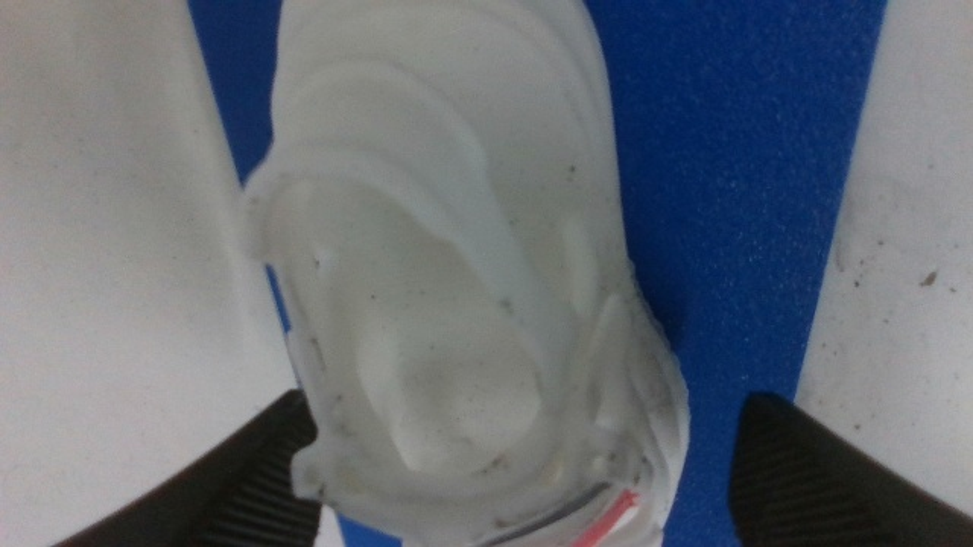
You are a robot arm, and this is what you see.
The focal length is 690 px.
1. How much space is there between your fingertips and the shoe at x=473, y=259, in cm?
4 centimetres in a straight line.
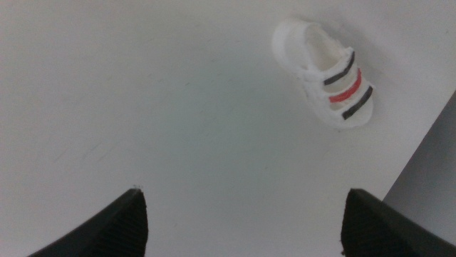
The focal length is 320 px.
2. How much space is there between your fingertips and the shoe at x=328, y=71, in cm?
19 centimetres in a straight line.
